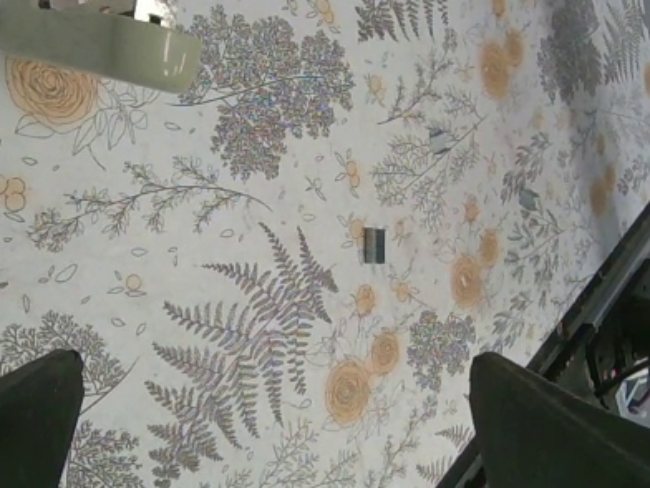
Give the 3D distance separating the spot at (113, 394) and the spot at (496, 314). approx. 13.1in
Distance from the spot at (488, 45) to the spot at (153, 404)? approx. 15.2in
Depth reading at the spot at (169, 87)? approx. 7.1in
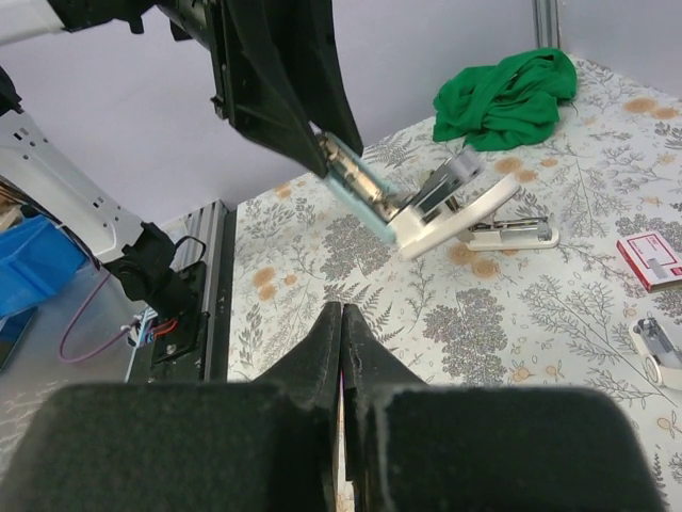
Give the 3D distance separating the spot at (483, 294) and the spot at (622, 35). approx. 19.6in
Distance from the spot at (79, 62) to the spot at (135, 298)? approx. 17.1in
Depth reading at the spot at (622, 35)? approx. 24.9in
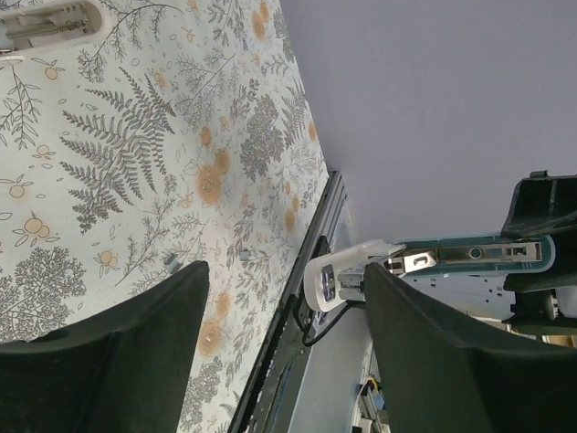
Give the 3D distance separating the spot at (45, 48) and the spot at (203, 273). approx. 7.3in
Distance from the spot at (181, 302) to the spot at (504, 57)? approx. 28.4in
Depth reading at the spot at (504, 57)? approx. 24.2in
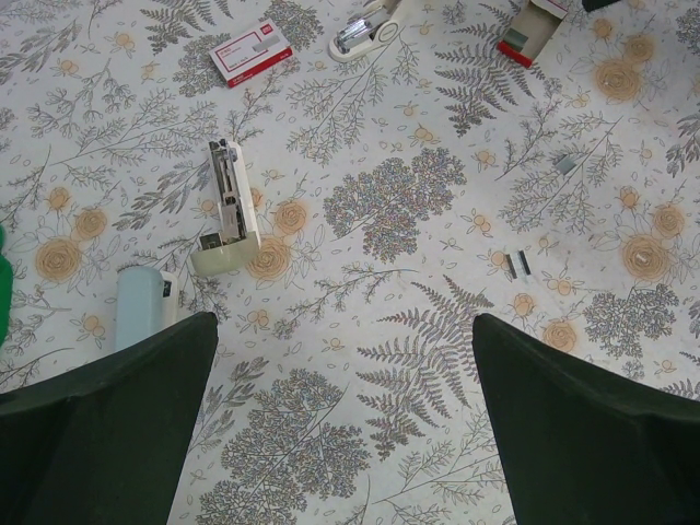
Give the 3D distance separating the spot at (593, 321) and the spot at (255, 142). approx. 13.1in
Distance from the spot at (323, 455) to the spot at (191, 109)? approx. 12.8in
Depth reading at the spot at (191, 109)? approx. 15.4in
